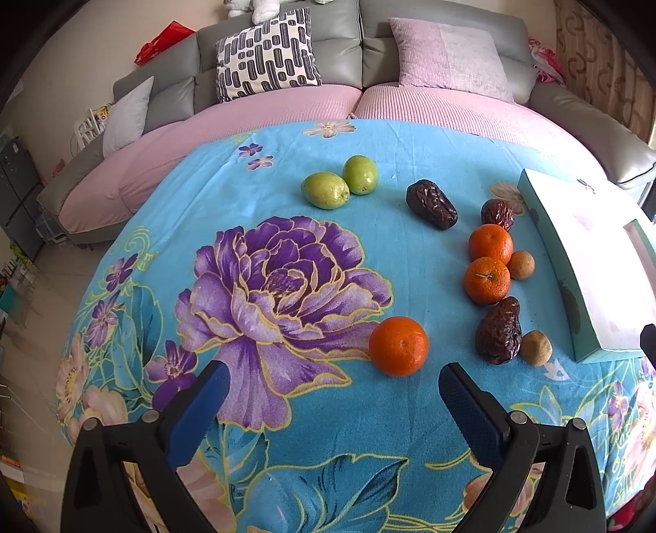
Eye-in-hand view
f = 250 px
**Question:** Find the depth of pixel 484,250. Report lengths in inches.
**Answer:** Approximately 6.7 in.

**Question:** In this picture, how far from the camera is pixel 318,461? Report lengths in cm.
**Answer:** Approximately 11.7 cm.

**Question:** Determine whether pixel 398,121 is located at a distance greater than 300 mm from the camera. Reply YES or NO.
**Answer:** YES.

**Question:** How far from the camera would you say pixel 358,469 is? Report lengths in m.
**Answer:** Approximately 0.113 m.

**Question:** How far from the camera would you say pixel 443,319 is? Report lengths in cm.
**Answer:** Approximately 16.2 cm.

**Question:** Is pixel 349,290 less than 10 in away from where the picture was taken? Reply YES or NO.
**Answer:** YES.

